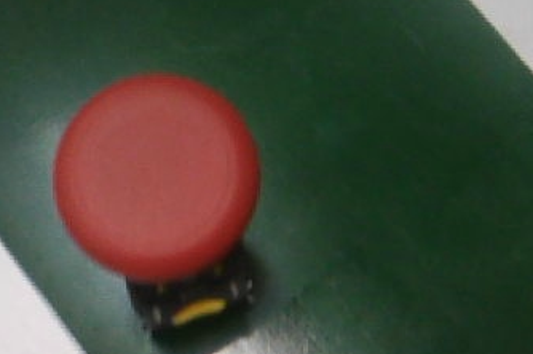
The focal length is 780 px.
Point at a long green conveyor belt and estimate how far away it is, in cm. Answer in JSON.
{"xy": [471, 276], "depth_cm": 21.3}
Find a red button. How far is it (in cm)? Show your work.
Pixel: (155, 161)
Opposite edges: (110, 269), (202, 85)
Size in the image = sqrt((202 - 110)^2 + (269 - 85)^2) = 206 px
Actual size: about 3.9 cm
Distance = focal length * actual size / size in the image = 780 * 3.9 / 206 = 14.8 cm
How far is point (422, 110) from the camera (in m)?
0.22
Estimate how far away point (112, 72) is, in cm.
22.6
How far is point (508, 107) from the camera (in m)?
0.22
